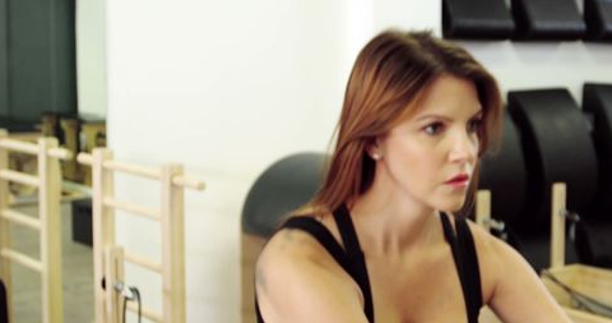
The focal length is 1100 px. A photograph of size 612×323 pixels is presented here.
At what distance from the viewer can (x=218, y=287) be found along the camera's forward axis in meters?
3.97

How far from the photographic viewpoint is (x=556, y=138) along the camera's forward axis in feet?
15.0

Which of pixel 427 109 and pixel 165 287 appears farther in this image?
pixel 165 287

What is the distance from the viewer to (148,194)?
3.76 m

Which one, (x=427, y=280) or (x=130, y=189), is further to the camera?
(x=130, y=189)

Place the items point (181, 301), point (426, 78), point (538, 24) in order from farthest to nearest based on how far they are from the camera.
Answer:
point (538, 24)
point (181, 301)
point (426, 78)

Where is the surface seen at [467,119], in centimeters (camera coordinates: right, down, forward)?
(21, -5, 139)

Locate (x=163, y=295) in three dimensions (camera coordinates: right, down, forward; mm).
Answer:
(-380, 362, 3049)

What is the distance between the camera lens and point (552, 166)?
4548mm

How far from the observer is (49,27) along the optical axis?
3584mm

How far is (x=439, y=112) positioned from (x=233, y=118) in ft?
8.56

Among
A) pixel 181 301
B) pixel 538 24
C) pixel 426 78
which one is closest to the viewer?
pixel 426 78

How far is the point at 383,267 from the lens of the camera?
145 centimetres

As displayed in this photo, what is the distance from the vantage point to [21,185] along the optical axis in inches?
148

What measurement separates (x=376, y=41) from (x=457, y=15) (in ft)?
10.1

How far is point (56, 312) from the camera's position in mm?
3589

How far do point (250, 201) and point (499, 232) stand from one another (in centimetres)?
121

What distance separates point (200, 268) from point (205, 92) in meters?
0.62

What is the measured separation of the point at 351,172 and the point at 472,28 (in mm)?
3135

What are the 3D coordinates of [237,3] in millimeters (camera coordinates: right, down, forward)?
(-237, -556, 3904)

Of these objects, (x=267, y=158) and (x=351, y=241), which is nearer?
(x=351, y=241)

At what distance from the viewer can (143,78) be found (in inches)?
147

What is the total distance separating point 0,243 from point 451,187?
8.72 ft
